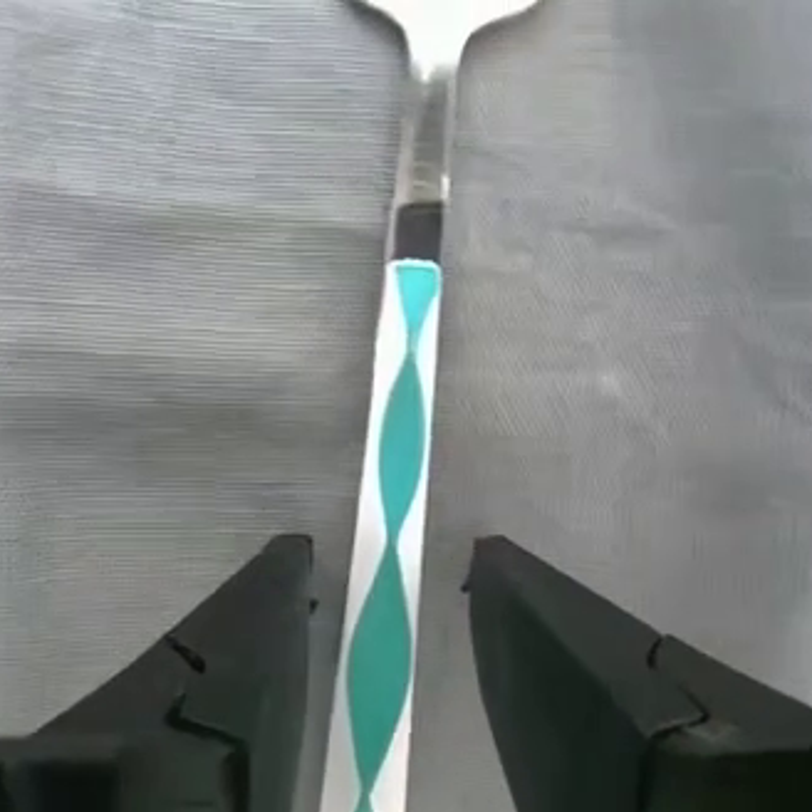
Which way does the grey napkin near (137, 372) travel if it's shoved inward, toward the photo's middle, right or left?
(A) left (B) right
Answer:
(B)
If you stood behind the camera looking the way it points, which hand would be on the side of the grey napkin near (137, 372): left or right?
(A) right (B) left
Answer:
(B)
